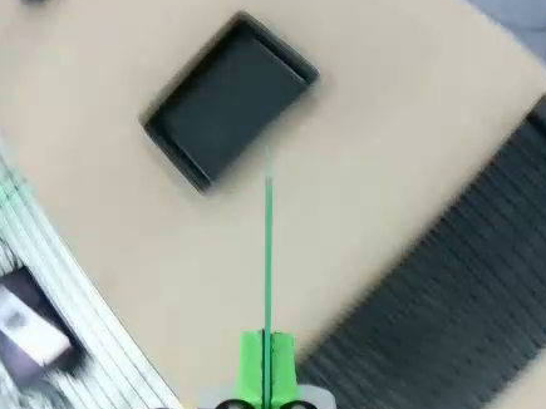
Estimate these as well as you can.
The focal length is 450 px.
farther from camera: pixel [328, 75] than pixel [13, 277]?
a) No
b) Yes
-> a)
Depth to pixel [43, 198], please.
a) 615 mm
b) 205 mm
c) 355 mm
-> a)
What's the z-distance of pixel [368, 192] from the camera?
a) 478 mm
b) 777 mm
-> a)
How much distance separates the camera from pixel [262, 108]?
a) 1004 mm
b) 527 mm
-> b)
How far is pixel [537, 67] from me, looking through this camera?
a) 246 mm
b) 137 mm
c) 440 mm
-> c)
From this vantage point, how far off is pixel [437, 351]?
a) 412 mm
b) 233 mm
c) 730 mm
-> a)
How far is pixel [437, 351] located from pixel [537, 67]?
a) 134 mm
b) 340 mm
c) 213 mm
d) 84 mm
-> b)
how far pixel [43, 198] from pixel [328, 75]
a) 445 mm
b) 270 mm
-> a)
